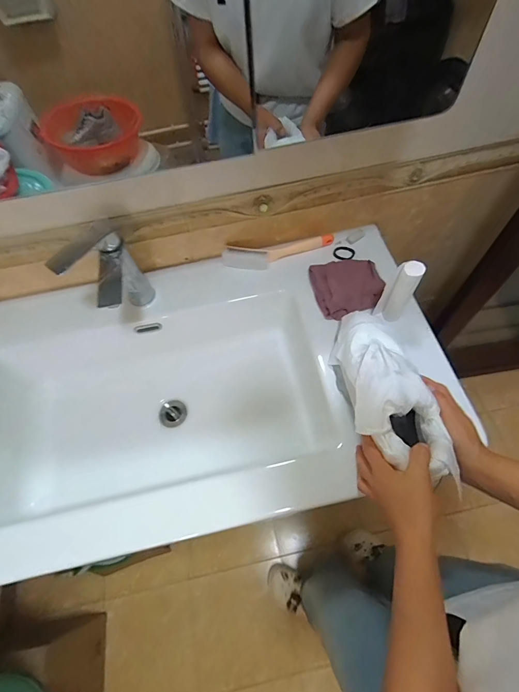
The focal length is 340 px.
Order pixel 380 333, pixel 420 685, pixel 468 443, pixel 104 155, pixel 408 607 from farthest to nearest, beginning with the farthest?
pixel 104 155 → pixel 380 333 → pixel 468 443 → pixel 408 607 → pixel 420 685

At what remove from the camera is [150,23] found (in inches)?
56.38

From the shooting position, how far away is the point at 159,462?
27.67 inches

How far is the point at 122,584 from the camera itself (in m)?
1.175

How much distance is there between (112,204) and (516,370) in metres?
1.511

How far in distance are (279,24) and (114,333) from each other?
68.9cm

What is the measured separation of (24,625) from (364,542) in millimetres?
1081

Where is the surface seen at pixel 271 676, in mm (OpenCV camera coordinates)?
(35, 997, 1029)

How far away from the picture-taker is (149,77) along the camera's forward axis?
5.281ft

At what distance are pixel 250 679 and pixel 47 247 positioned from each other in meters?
1.309

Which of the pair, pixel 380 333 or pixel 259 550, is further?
pixel 259 550

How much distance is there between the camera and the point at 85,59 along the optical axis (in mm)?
1485

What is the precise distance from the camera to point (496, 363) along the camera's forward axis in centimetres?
131.2

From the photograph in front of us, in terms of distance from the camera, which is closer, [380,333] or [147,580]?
[380,333]

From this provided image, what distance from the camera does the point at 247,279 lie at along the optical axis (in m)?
0.684

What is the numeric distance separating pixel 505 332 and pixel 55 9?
6.621 ft

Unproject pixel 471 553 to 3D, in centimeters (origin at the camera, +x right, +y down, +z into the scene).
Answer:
(63.6, 62.2, 102.6)

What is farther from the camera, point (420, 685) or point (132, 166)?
point (132, 166)

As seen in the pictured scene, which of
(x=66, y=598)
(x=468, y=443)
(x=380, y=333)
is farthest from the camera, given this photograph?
(x=66, y=598)

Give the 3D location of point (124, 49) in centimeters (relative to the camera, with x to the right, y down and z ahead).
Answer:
(-58.9, -128.9, 148.7)

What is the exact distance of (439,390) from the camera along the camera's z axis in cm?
46.6

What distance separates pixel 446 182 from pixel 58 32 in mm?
1668

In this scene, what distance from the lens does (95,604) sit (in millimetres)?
1180
